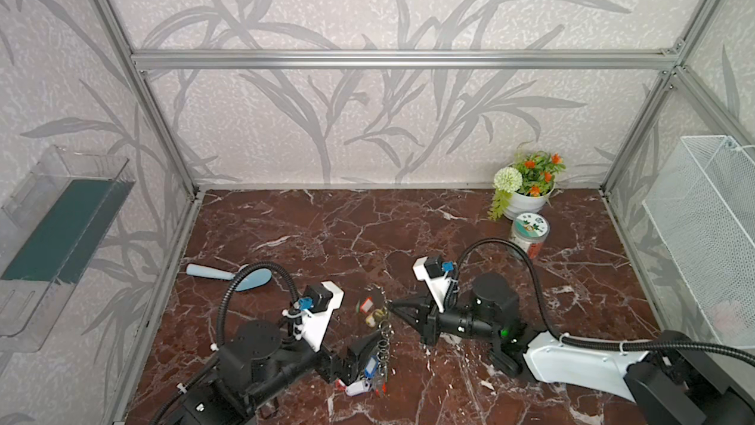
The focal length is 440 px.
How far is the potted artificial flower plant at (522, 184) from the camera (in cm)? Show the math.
Endpoints: (495, 171), (548, 198)
Physical size ≈ 14.8 cm
Size in the image = √((548 - 495)² + (198 - 171)²) = 59 px
Distance from the camera = focal length · physical size / size in the image = 440 · 14.8 / 59 = 110.4 cm
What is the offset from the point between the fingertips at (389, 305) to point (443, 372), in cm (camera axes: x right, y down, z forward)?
11.4, 15.6, 10.1
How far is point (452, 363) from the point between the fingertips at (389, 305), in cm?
22.5
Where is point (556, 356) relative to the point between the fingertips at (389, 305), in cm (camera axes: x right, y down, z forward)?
22.5, 3.3, -20.4
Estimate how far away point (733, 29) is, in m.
0.850
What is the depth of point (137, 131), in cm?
103.6
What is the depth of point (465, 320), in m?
0.738
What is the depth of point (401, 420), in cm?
83.9
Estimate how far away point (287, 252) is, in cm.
110.1
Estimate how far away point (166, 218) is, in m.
1.169
